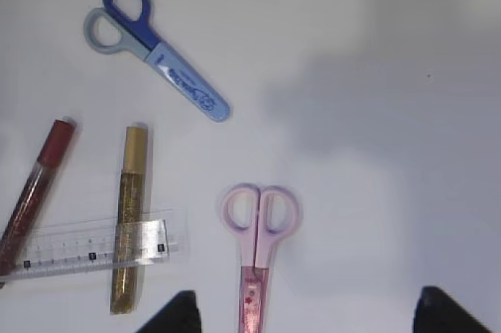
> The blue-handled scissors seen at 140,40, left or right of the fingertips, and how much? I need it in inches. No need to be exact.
left: 4 in
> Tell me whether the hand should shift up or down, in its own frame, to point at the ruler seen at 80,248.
down
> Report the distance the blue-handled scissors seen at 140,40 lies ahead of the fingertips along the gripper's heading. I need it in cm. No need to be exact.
26 cm
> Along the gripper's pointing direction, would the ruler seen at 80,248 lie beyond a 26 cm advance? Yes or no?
no
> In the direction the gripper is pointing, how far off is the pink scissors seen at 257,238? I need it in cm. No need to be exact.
19 cm
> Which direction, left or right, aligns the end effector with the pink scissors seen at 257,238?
left
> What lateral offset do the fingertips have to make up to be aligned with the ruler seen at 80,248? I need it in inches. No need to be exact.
left: 6 in
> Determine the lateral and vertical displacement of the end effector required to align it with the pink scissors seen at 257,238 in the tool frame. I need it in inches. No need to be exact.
left: 1 in and down: 3 in
